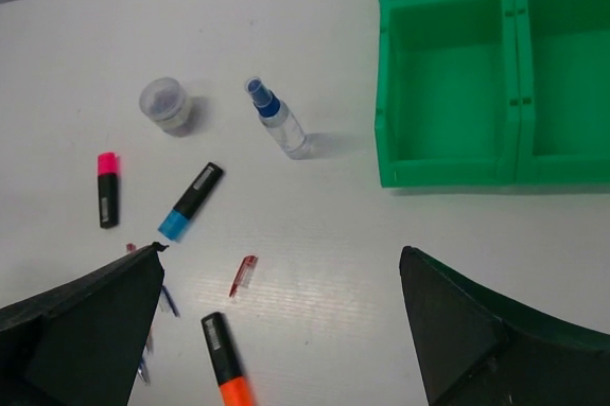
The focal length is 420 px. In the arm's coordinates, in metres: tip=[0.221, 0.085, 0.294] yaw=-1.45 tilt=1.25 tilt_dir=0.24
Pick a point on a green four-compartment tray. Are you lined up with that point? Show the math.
Green four-compartment tray: pixel (502, 53)
Where the gripper would land if lowered straight down: (390, 320)
Error right in the picture ≈ 0.126 m
Error up in the picture ≈ 0.216 m
Picture right, in the arm's axes = (cos(yaw), sin(yaw)) = (cos(-1.45), sin(-1.45)) = (0.121, -0.993)
Picture up, in the arm's axes = (-sin(yaw), cos(yaw)) = (0.993, 0.121)
Move = error right × picture right + error up × picture up = 0.126 × (0.121, -0.993) + 0.216 × (0.993, 0.121) = (0.230, -0.099) m
Goal = tip + move = (0.221, 0.085) + (0.230, -0.099) = (0.451, -0.014) m
Length of the move = √(0.230² + (-0.099)²) = 0.250 m
Lined up (within 0.02 m)? 0.250 ≥ 0.02, so no
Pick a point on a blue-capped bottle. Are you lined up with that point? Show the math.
Blue-capped bottle: pixel (276, 116)
Where the gripper would land if lowered straight down: (390, 320)
Error right in the picture ≈ -0.081 m
Error up in the picture ≈ 0.186 m
Picture right, in the arm's axes = (cos(yaw), sin(yaw)) = (cos(-1.45), sin(-1.45)) = (0.121, -0.993)
Picture up, in the arm's axes = (-sin(yaw), cos(yaw)) = (0.993, 0.121)
Move = error right × picture right + error up × picture up = -0.081 × (0.121, -0.993) + 0.186 × (0.993, 0.121) = (0.175, 0.103) m
Goal = tip + move = (0.221, 0.085) + (0.175, 0.103) = (0.396, 0.188) m
Length of the move = √(0.175² + 0.103²) = 0.203 m
Lined up (within 0.02 m)? 0.203 ≥ 0.02, so no
